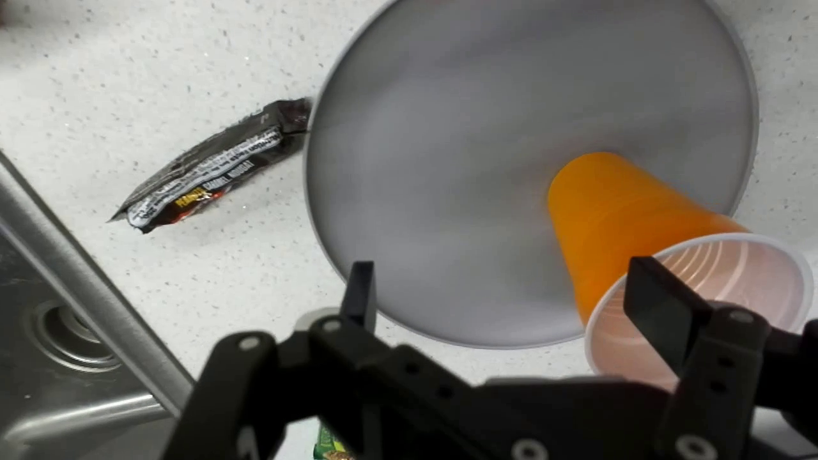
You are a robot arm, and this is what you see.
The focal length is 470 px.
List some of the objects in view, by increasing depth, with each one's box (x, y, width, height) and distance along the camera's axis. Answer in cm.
1. orange plastic cup: [547, 152, 265, 235]; 22.3 cm
2. black snack bar wrapper: [112, 98, 199, 135]; 26.7 cm
3. gray round plate: [305, 0, 452, 348]; 27.8 cm
4. stainless steel sink: [0, 153, 193, 307]; 59.0 cm

